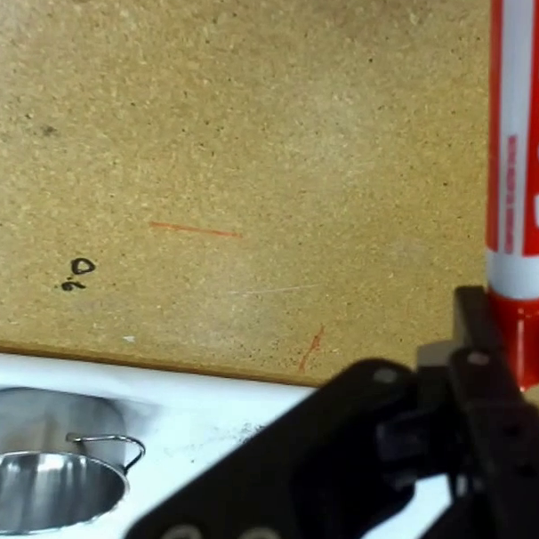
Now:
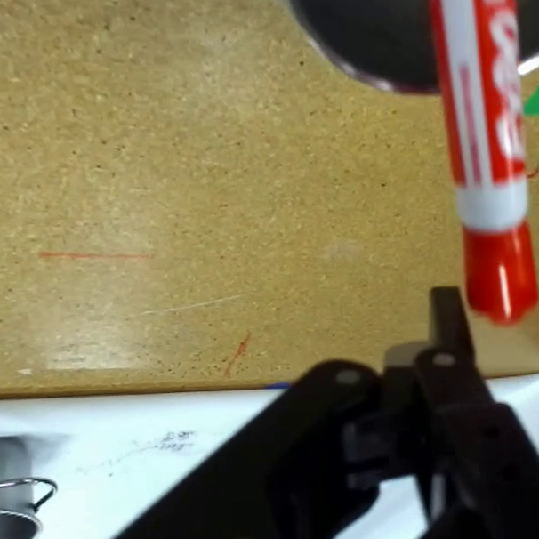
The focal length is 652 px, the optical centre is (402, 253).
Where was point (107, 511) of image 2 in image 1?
hidden
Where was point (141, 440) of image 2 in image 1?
[222, 427]
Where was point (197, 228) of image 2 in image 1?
[279, 211]
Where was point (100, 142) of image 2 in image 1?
[203, 122]
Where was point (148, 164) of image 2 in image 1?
[240, 146]
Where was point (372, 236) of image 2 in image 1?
[435, 236]
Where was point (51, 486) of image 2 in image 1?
[140, 449]
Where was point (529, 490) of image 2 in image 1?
on the gripper
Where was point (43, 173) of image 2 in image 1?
[157, 147]
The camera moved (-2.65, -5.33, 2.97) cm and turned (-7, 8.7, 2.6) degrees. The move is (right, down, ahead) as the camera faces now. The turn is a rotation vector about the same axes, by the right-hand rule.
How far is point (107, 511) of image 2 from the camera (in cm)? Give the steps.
In image 1: hidden, so can't triangulate
Estimated depth ~ 55.7 cm
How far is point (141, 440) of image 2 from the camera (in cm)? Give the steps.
In image 1: (222, 427)
Lens distortion: small
Corrected for the turn = (222, 427) rotated by (7, -8.7, -2.6) degrees = (123, 361)
Parallax in y = 361 - 440 = -79 px
Pixels from centre = 361 - 253 = 108 px
Depth = (focal length * move down - pixels from centre * move ahead) / parallax = (652 * (-5.33) - 108 * 2.97) / (-79) = (-3475.16 - 320.76) / (-79) = -3795.92 / (-79) = 48.0 cm
